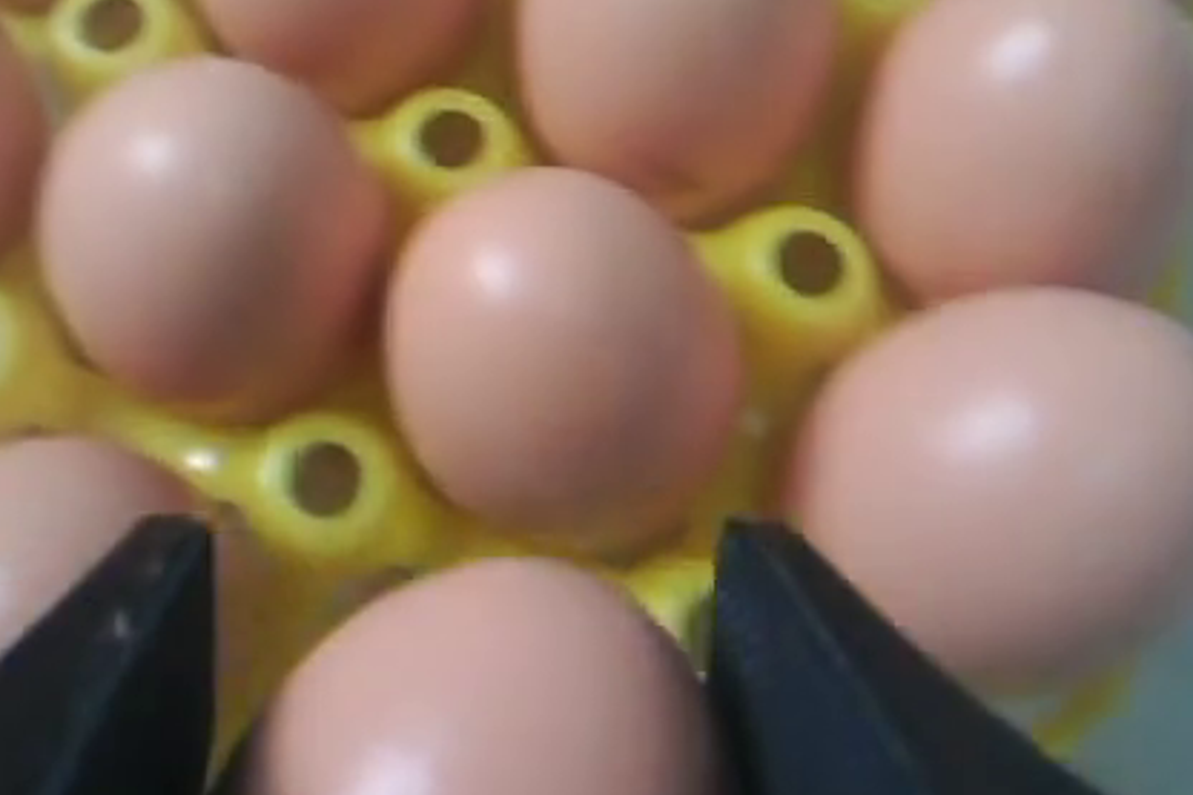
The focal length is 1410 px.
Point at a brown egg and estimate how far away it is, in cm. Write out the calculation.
Pixel: (483, 793)
Opposite edges: (253, 776), (709, 776)
Size in the image = 709 − 253 = 456 px
Actual size ≈ 3.2 cm
Distance = focal length × actual size / size in the image = 1410 × 3.2 / 456 = 9.9 cm
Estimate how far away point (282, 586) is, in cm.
16.6
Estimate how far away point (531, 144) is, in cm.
19.4
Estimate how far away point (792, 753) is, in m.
0.097
